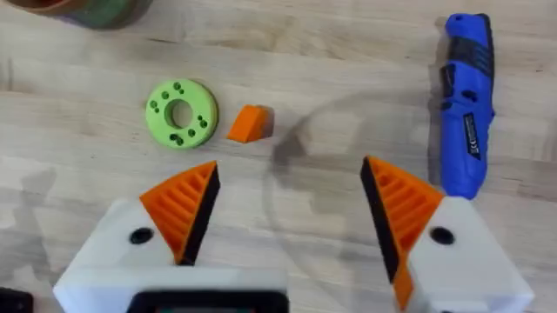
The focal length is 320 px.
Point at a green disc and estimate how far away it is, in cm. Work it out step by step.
Pixel: (177, 137)
Opposite edges: (145, 114), (218, 114)
Span in the image = 218 - 145 = 73 px
Physical span: about 9.3 cm
Depth = focal length * physical span / span in the image = 320 * 9.3 / 73 = 40.8 cm
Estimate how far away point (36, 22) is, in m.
0.434
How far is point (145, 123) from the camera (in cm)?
42.6
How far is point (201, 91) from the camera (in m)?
0.395
